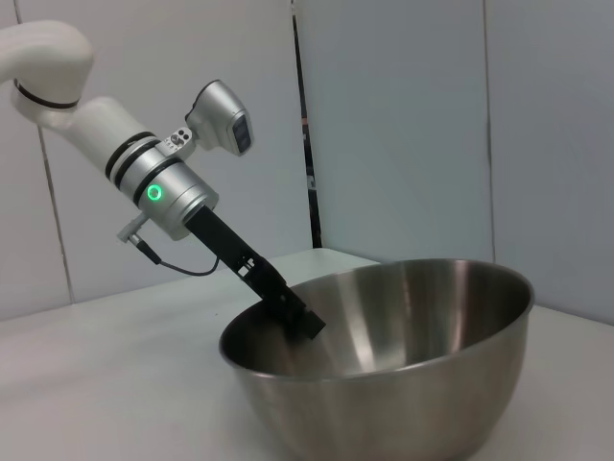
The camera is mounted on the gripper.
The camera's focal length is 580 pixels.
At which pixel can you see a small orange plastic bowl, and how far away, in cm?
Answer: No small orange plastic bowl in this image
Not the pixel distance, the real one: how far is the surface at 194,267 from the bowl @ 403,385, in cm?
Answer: 65.8 centimeters
